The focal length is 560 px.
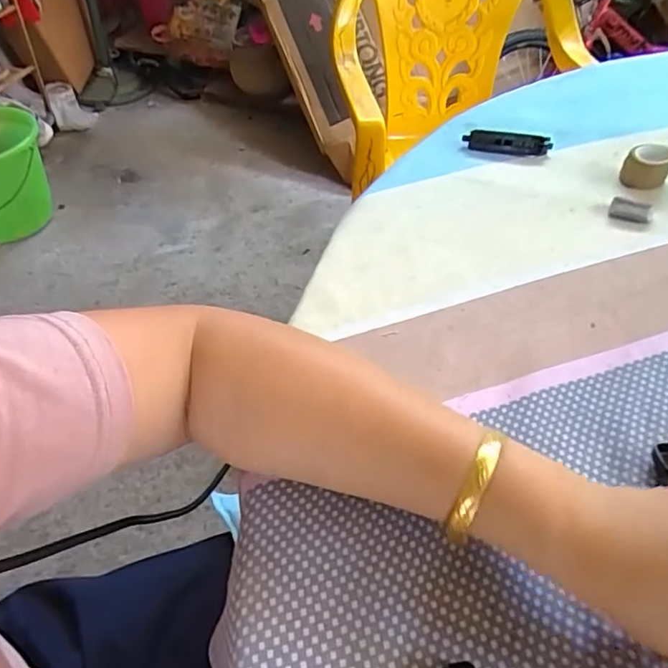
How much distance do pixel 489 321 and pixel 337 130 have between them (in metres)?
1.696

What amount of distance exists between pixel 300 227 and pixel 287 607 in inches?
64.37

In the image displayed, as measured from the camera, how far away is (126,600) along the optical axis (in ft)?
1.583

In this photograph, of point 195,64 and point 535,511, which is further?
point 195,64

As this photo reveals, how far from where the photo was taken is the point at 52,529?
3.510 ft

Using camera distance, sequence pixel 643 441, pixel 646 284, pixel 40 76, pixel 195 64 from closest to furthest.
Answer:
pixel 643 441
pixel 646 284
pixel 40 76
pixel 195 64

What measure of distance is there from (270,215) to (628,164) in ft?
4.871

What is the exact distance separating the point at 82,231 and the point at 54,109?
827 millimetres

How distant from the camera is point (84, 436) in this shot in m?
0.240

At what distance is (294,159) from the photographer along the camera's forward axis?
2.076 meters

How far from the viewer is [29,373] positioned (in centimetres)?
22.7

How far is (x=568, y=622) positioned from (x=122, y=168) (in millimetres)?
2124

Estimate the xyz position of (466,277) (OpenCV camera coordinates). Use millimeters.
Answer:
(95, -41, 407)

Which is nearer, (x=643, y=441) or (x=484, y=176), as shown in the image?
(x=643, y=441)

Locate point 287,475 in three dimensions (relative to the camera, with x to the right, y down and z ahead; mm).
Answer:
(-25, 72, 290)

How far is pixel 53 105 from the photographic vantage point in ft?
7.495

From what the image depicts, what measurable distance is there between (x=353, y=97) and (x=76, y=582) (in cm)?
89.2

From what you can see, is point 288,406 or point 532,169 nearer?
point 288,406

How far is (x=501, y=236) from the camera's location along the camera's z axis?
0.432m

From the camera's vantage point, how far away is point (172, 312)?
0.299 meters

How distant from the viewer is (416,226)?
44.2 centimetres

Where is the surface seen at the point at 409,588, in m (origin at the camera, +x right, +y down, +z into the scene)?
(0.034, 0.117, 0.268)

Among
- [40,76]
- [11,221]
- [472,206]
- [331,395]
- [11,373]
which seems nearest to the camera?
[11,373]
